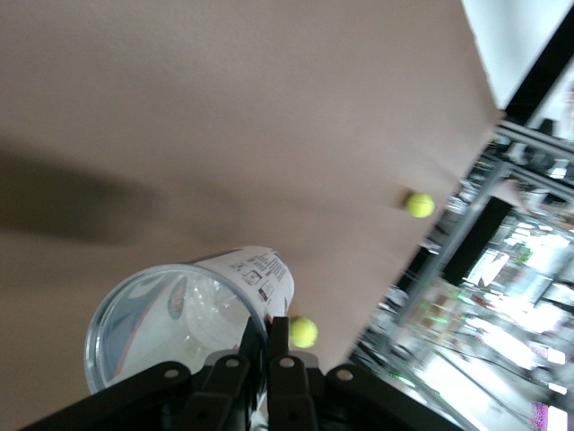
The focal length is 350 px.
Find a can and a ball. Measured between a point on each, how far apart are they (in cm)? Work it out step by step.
Can: at (178, 312), depth ≈ 20.6 cm
Ball: at (419, 206), depth ≈ 92.9 cm
Difference in the image plane ≈ 42.3 cm
Depth difference = 92.9 - 20.6 = 72.3 cm
Total distance = √(difference in the image plane² + depth difference²) = √(42.3² + 72.3²) = 83.8 cm
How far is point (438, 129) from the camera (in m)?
0.85
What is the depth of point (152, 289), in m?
0.19
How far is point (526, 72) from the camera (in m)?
1.10
